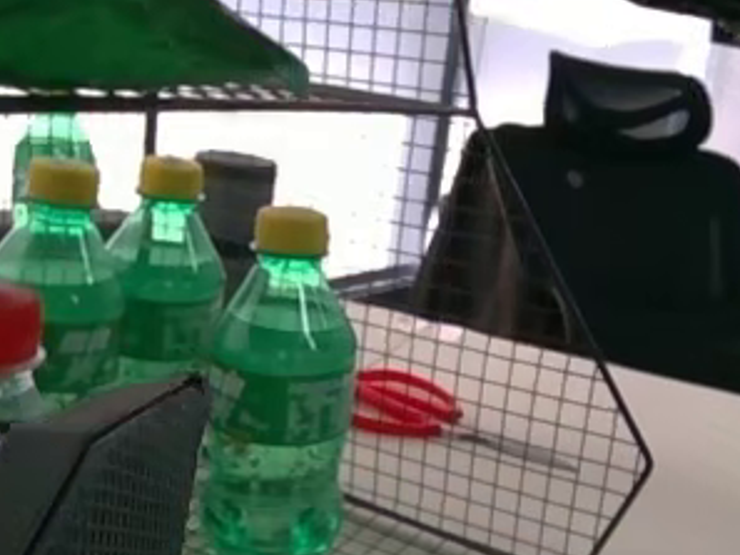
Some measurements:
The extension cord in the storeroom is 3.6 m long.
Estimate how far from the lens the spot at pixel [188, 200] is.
458 mm
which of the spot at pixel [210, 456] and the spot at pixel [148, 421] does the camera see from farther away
the spot at pixel [210, 456]
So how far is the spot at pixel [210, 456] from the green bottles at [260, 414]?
34 mm
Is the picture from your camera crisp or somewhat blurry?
It is somewhat blurry, with little fine detail visible.
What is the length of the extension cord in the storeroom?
3.6 m
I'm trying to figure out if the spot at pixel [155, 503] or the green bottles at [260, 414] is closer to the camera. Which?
the spot at pixel [155, 503]
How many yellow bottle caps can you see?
I can see three yellow bottle caps.
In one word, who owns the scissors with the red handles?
Unknown
